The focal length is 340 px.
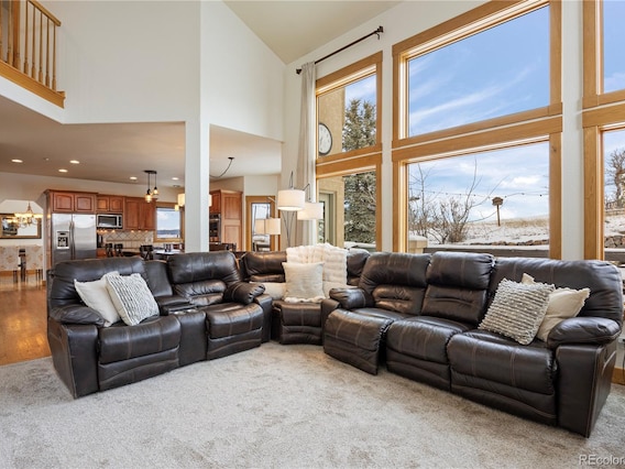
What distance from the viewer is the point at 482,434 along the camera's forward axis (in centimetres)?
208

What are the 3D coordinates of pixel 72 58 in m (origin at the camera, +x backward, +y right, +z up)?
(-4.55, -3.30, 2.41)

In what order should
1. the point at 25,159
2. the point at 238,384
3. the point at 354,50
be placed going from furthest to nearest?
1. the point at 25,159
2. the point at 354,50
3. the point at 238,384

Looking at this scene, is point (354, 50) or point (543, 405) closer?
point (543, 405)

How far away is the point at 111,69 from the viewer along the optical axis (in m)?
4.57

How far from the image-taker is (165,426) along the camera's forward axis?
209 cm

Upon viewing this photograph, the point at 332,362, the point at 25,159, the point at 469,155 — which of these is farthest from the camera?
the point at 25,159

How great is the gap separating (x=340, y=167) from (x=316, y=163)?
1.61ft

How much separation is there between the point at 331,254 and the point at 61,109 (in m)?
4.09

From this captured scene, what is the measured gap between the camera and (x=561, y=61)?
320 centimetres

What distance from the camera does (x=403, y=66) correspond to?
14.6 ft

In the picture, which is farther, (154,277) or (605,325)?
(154,277)

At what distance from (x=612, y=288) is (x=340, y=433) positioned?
2.15 m

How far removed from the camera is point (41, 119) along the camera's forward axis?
14.0ft

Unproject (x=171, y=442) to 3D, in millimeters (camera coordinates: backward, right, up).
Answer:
(-1935, -816, -1194)

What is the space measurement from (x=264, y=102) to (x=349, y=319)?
3.95 metres

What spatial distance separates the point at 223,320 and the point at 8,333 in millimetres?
3100

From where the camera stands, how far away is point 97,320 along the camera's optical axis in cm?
261

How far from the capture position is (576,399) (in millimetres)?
2042

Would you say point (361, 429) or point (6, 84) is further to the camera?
point (6, 84)

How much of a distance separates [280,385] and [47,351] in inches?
105

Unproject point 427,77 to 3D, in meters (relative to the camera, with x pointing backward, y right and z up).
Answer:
(-4.31, 1.42, 1.95)

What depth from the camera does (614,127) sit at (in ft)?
9.90
